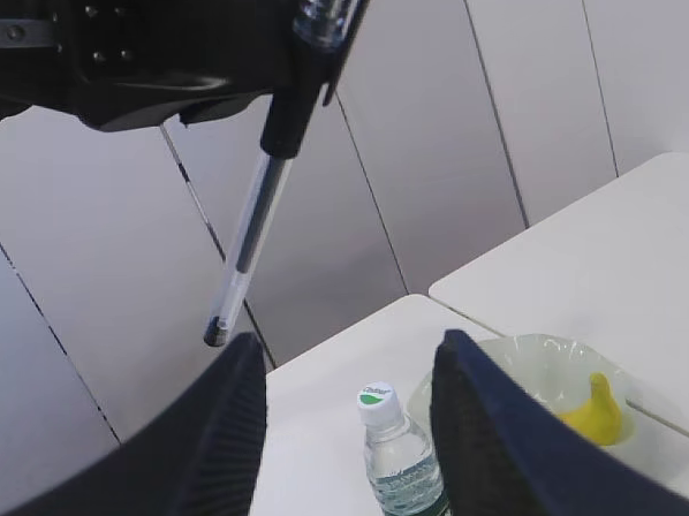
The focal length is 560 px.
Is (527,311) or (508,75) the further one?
(508,75)

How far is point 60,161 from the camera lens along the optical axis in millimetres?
1147

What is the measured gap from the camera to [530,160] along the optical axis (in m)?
1.529

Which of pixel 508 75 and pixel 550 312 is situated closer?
pixel 550 312

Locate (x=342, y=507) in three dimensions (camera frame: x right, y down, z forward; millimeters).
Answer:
(-2, 257, 602)

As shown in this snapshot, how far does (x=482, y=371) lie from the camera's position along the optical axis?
0.098 meters

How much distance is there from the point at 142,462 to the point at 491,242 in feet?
5.342

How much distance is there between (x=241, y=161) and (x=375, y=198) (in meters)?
0.369

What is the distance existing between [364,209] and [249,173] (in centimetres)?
32.3

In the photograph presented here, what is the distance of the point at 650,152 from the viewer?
46.50 inches

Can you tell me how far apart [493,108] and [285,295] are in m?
0.767

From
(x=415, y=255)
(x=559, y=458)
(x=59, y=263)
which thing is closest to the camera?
(x=559, y=458)

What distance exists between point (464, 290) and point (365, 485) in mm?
385

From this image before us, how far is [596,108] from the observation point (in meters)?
1.256

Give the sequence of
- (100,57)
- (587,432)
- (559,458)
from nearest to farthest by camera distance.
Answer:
(559,458), (100,57), (587,432)

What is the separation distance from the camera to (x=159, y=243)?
126.1 cm

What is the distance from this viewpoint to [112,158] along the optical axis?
1181 mm

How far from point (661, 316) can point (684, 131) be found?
0.576 metres

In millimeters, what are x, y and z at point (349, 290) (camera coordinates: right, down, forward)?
(14, 86, 1491)

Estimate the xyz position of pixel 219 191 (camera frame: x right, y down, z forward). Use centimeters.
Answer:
(-28.4, -15.1, 128.4)

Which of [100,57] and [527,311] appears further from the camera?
[527,311]

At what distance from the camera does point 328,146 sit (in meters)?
1.391

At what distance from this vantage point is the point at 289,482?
0.664m
